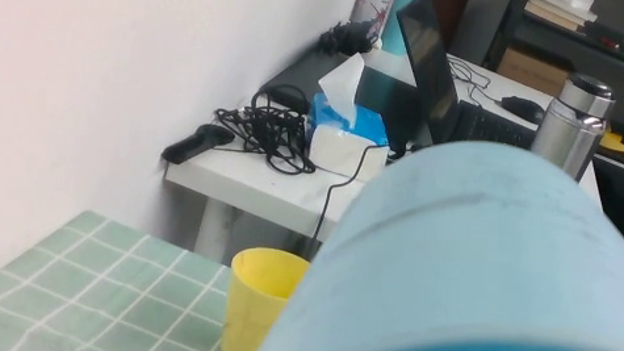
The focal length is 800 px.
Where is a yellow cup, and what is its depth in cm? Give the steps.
Pixel: (262, 300)
Opposite edges: (220, 344), (278, 250)
Apparent size = √((278 − 220)² + (344 − 250)²) = 110 px
Actual size ≈ 9.1 cm
Distance from the camera = focal length × actual size ÷ apparent size = 800 × 9.1 ÷ 110 = 66.2 cm
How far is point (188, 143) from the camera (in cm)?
98.1
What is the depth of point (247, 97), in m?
1.199
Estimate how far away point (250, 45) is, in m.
1.120
